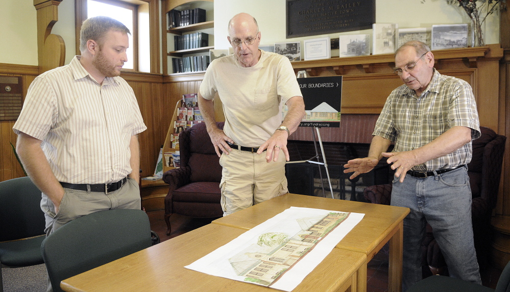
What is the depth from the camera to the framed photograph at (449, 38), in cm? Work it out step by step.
Edges: (431, 36), (467, 36)
True size parallel to the image plane ≈ 31.5 cm
Size in the image = 467 - 431 = 36 px
Focal length ≈ 380 px
Distance from the camera = focal length × true size / size in the image = 380 × 31.5 / 36 = 332.5 cm
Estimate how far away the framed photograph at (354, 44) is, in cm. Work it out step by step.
Edges: (339, 45), (369, 45)
True size parallel to the image plane ≈ 29.6 cm
Size in the image = 369 - 339 = 30 px
Distance from the camera = focal length × true size / size in the image = 380 × 29.6 / 30 = 374.9 cm
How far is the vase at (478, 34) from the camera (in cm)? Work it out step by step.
Edges: (473, 19), (473, 47)
True size parallel to the image plane ≈ 23.1 cm
Size in the image = 47 - 19 = 28 px
Distance from the camera = focal length × true size / size in the image = 380 × 23.1 / 28 = 313.5 cm
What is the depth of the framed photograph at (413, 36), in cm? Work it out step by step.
Edges: (396, 39), (430, 37)
True size parallel to the image plane ≈ 31.4 cm
Size in the image = √((430 - 396)² + (39 - 37)²) = 34 px
Distance from the camera = focal length × true size / size in the image = 380 × 31.4 / 34 = 350.9 cm
